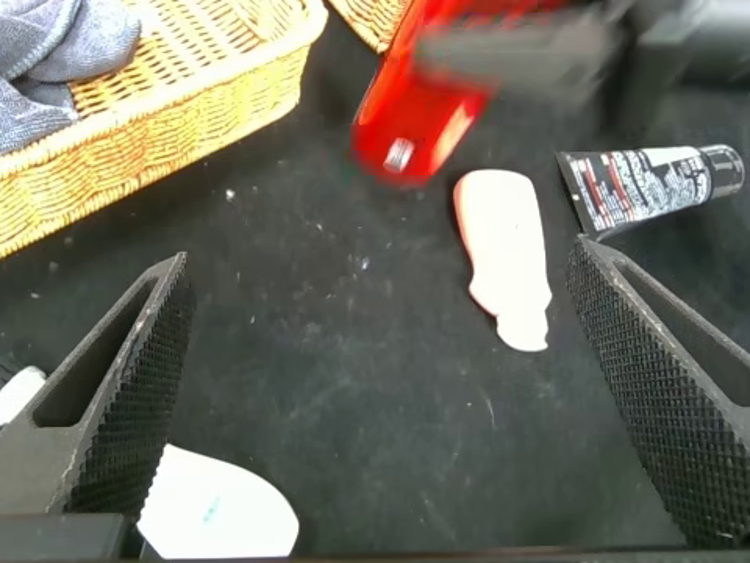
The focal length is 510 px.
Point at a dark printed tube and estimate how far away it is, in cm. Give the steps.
Position in the image: (650, 177)
Edge pixels: (571, 195), (741, 186)
Apparent size = √((741 - 571)² + (195 - 186)²) = 170 px
Actual size ≈ 12.9 cm
Distance = focal length × actual size / apparent size = 510 × 12.9 / 170 = 38.7 cm
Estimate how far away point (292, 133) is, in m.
0.325
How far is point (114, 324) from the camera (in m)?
0.092
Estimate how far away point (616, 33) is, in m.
0.173
